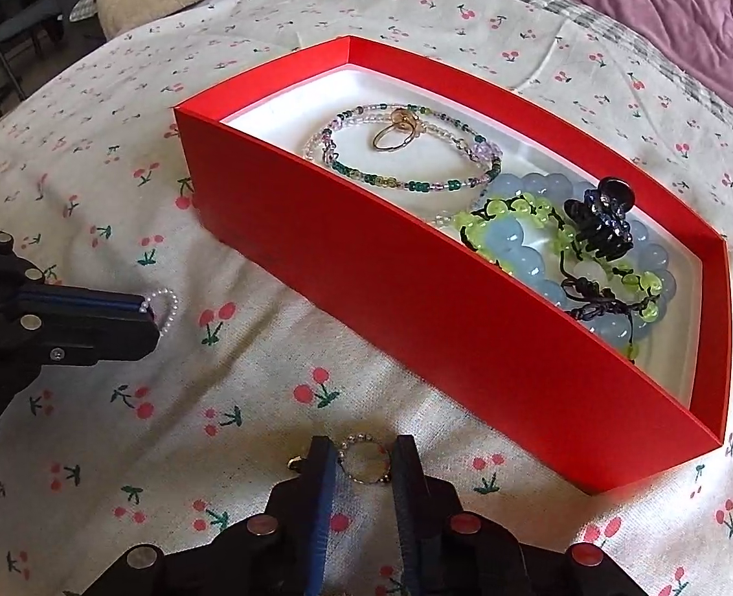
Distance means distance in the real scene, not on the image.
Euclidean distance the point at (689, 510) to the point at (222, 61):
36.2 cm.
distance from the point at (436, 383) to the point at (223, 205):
9.2 cm.
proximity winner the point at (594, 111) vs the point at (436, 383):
The point at (436, 383).
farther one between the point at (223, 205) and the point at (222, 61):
The point at (222, 61).
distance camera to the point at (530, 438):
10.5 cm.
